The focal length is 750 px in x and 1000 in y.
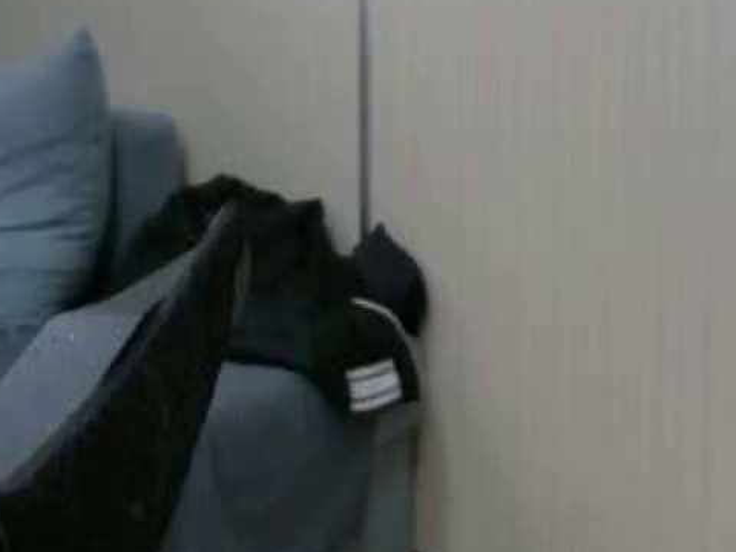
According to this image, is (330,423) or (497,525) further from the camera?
(497,525)

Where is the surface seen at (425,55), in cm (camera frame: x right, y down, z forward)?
(9.2, -25.4, 116.2)

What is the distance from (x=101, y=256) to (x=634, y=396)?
0.937 m

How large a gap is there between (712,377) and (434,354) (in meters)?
0.438

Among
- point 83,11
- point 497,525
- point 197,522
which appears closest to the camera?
point 197,522

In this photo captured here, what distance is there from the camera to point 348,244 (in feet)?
4.205

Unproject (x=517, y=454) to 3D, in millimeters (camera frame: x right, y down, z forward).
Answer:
(224, 201, 1104)

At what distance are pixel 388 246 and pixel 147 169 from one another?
0.521 meters

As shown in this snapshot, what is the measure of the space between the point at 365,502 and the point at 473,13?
55.4cm

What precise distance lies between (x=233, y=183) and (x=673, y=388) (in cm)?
80.2

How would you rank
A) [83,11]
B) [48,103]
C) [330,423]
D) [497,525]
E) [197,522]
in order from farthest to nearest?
[83,11]
[48,103]
[497,525]
[330,423]
[197,522]

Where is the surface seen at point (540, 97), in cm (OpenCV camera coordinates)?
(24.5, -19.0, 103.9)

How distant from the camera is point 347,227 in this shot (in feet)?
4.199

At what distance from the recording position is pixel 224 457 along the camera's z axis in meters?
0.872

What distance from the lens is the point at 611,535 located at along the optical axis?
101.3cm

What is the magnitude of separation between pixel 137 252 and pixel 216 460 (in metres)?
0.573

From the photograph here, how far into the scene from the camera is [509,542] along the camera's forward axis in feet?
3.684

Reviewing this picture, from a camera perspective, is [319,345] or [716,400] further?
[319,345]

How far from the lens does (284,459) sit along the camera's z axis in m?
0.937

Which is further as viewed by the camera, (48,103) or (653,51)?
(48,103)

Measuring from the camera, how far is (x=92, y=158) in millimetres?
1380

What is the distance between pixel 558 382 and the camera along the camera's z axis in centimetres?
105.2

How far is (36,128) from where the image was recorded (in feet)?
4.451
